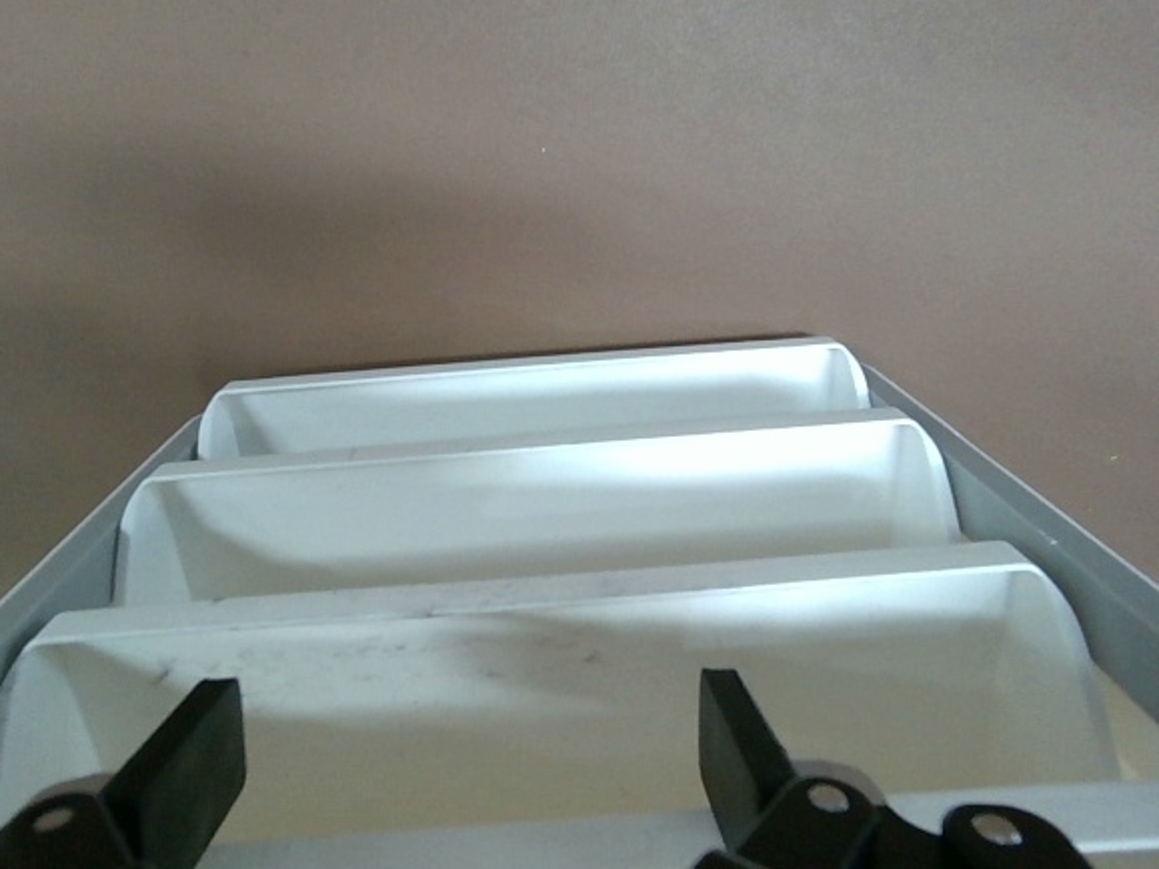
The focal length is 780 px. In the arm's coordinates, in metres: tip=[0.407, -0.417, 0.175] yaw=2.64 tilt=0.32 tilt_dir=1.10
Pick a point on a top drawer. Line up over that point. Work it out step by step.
Top drawer: pixel (519, 677)
Where the gripper would land: (476, 690)
Error right in the image ~ 0.008 m
Error up in the image ~ -0.022 m
Image right, in the arm's axes = (cos(yaw), sin(yaw)) = (cos(2.64), sin(2.64)) = (-0.877, 0.481)
Image up, in the arm's axes = (-sin(yaw), cos(yaw)) = (-0.481, -0.877)
Move = error right * image right + error up * image up = 0.008 * (-0.877, 0.481) + (-0.022) * (-0.481, -0.877) = (0.004, 0.023) m
Target = tip + move = (0.407, -0.417) + (0.004, 0.023) = (0.411, -0.394) m
Distance to move = sqrt(0.004**2 + 0.023**2) = 0.023 m
Lined up before the move (within 0.02 m)? 0.023 >= 0.02, so no
